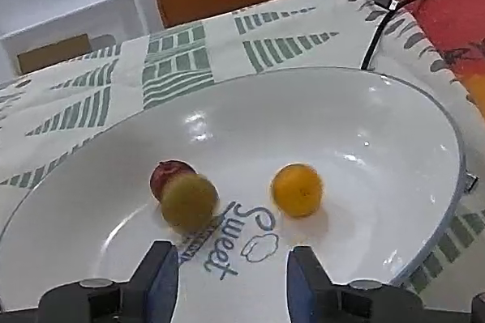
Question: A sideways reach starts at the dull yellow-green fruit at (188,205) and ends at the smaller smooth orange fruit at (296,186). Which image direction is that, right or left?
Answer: right

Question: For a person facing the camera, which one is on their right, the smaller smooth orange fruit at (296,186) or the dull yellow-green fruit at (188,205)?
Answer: the dull yellow-green fruit

